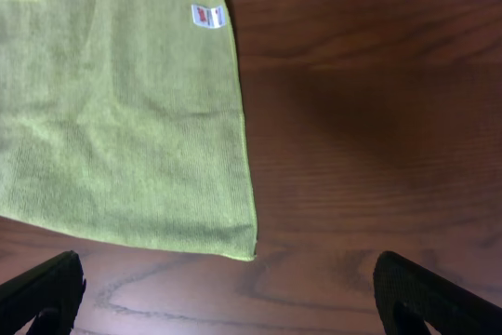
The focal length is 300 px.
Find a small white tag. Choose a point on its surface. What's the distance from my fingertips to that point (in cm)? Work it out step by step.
Where the fingertips would meet: at (223, 277), depth ≈ 9.5 cm
Small white tag: at (209, 17), depth ≈ 32.0 cm
Ahead = object depth - fingertip depth = 32.0 - 9.5 = 22.5 cm
Right of the fingertips ≈ -1.5 cm
Down from the fingertips ≈ -19.3 cm
Straight-line distance = √(ahead² + right² + down²) = √(22.5² + (-1.5)² + (-19.3)²) = 29.7 cm
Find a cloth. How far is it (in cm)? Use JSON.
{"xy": [98, 154], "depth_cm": 31.0}
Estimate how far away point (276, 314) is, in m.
0.280
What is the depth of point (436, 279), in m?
0.074
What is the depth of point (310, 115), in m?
0.301
